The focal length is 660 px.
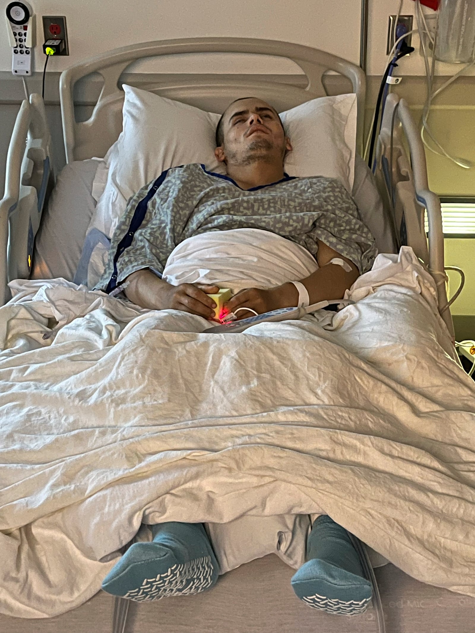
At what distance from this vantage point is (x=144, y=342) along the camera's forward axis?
4.35 feet

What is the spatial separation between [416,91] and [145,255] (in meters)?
1.45

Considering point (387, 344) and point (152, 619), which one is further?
point (387, 344)

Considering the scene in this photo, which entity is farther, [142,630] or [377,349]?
[377,349]

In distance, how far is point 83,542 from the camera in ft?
3.60

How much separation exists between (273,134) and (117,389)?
1295 mm

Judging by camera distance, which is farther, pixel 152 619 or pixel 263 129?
pixel 263 129

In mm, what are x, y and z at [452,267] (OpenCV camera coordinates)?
(642, -146, 1979)

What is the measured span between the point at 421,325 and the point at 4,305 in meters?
1.07

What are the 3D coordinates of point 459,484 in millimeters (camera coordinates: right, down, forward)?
(381, 289, 1138)

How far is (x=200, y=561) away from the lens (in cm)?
104

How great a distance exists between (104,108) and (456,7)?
4.57ft

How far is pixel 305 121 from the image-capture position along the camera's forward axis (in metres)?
2.41

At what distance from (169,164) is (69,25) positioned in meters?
0.80

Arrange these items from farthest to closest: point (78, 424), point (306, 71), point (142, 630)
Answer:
point (306, 71) > point (78, 424) > point (142, 630)

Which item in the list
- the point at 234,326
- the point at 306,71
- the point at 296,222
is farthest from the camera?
the point at 306,71

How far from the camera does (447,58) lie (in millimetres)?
2621

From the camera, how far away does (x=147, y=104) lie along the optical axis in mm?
2426

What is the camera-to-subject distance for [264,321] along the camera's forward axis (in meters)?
1.61

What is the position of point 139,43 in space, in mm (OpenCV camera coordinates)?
(-375, -1044, 2533)

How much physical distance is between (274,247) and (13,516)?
43.3 inches

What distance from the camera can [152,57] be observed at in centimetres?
262

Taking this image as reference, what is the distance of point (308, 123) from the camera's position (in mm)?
2393
